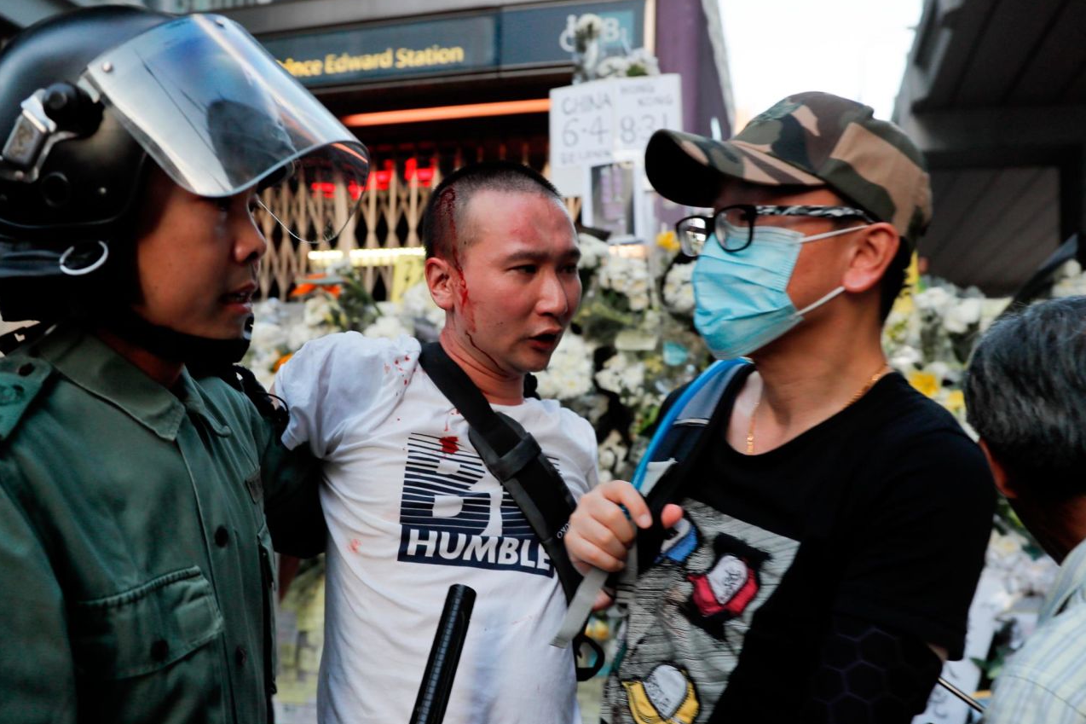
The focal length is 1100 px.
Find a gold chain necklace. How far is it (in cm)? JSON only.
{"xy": [845, 407], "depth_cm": 92.2}
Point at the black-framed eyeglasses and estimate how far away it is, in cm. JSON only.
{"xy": [742, 224], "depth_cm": 97.9}
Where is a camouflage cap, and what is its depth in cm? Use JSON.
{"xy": [805, 159], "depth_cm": 93.0}
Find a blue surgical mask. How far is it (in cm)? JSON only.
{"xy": [751, 291], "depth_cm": 97.3}
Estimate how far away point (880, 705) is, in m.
0.79
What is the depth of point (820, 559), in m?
0.86
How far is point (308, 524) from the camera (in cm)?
119.3
